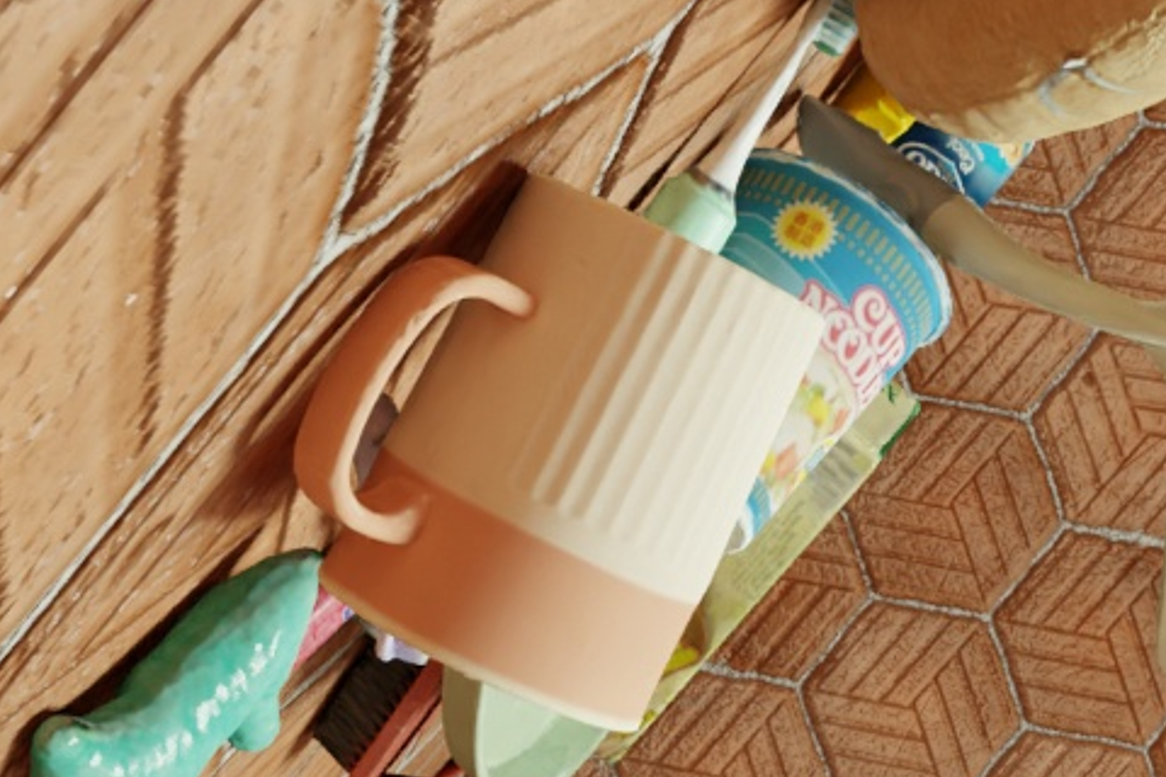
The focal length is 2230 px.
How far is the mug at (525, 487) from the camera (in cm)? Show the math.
Edges: (641, 217), (423, 653)
Physical span ≈ 11.1 cm
Apparent span = √((641 - 423)² + (653 - 217)²) = 487 px
Distance = focal length · physical span / apparent span = 2230 · 11.1 / 487 = 50.8 cm
